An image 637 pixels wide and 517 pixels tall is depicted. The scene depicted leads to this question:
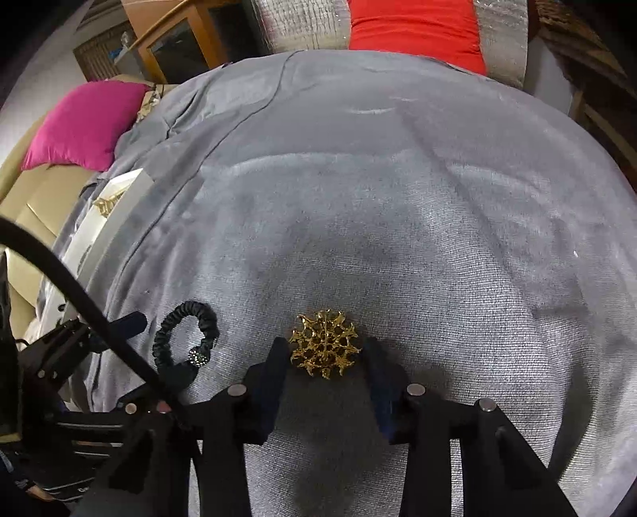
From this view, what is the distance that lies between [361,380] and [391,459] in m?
0.04

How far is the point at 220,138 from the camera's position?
1.032 ft

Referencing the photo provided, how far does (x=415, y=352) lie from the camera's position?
114 millimetres

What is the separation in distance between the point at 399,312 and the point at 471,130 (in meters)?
0.23

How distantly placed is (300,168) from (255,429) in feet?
0.69

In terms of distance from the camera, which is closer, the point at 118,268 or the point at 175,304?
the point at 175,304

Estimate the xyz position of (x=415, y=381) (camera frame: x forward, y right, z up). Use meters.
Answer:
(0.107, 0.045, -0.050)

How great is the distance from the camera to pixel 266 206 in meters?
0.19

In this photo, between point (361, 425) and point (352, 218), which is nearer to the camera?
point (361, 425)

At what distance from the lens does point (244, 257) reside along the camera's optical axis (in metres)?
0.17

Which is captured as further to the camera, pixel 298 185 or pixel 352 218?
pixel 298 185

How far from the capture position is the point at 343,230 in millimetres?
162

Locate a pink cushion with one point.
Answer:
(83, 123)

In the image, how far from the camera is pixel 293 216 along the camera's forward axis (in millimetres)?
180

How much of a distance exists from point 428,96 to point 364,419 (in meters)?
0.40

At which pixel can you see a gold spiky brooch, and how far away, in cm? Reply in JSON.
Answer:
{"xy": [325, 344], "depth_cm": 11.9}

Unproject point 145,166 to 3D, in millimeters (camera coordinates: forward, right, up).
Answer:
(341, -341, 218)

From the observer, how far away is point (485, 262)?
12.3 cm

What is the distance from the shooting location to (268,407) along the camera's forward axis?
0.242 feet
